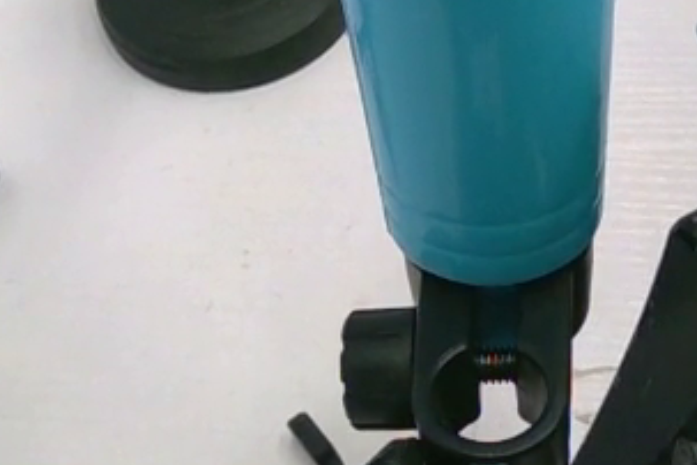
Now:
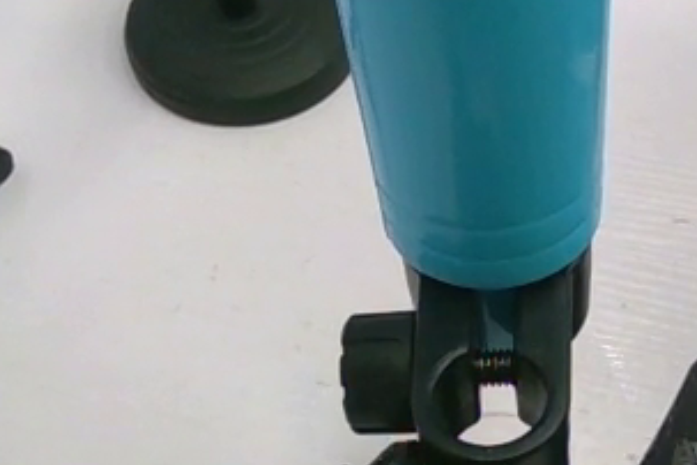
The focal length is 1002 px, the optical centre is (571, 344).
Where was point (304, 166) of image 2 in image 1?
[324, 122]
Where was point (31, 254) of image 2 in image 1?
[34, 270]
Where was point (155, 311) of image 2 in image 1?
[185, 313]
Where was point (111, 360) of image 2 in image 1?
[145, 376]
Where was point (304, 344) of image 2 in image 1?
hidden
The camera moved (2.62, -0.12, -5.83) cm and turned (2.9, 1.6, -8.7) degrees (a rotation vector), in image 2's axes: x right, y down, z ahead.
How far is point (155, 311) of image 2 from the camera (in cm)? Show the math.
In image 1: (185, 313)
Lens distortion: small
Without the rotation = (185, 313) rotated by (-2.9, -1.6, 8.7) degrees = (159, 303)
Parallax in y = 303 − 311 = -8 px, too small to triangulate
Depth ≈ 40.5 cm
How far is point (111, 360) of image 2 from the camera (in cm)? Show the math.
In image 1: (145, 376)
Lens distortion: small
Without the rotation = (145, 376) rotated by (-2.9, -1.6, 8.7) degrees = (107, 359)
Parallax in x = 107 − 111 = -4 px, too small to triangulate
Depth ≈ 39.4 cm
